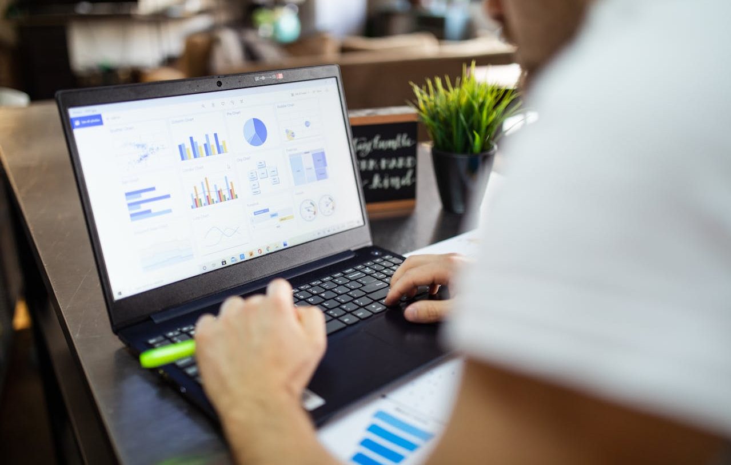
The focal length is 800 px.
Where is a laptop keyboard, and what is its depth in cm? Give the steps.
Pixel: (324, 294)
Edge pixels: (149, 345), (423, 290)
Span in pixels = √((423 - 149)² + (345 - 290)²) = 279 px
Physical span ≈ 30.2 cm
Distance = focal length × physical span / span in pixels = 800 × 30.2 / 279 = 86.6 cm
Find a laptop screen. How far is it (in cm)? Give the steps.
Pixel: (214, 178)
Edge pixels: (91, 202), (350, 152)
Span in pixels = √((350 - 91)² + (202 - 152)²) = 264 px
Physical span ≈ 28.0 cm
Distance = focal length × physical span / span in pixels = 800 × 28.0 / 264 = 84.8 cm
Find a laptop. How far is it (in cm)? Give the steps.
Pixel: (238, 221)
Edge pixels: (59, 92), (422, 367)
Span in pixels = √((422 - 59)² + (367 - 92)²) = 455 px
Physical span ≈ 47.6 cm
Distance = focal length × physical span / span in pixels = 800 × 47.6 / 455 = 83.7 cm
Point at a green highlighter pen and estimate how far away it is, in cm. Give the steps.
Pixel: (167, 354)
Edge pixels: (139, 362), (194, 346)
Span in pixels = √((194 - 139)² + (362 - 346)²) = 57 px
Physical span ≈ 5.1 cm
Distance = focal length × physical span / span in pixels = 800 × 5.1 / 57 = 71.6 cm
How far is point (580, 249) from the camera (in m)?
0.51
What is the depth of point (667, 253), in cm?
50.1
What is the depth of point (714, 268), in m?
0.50
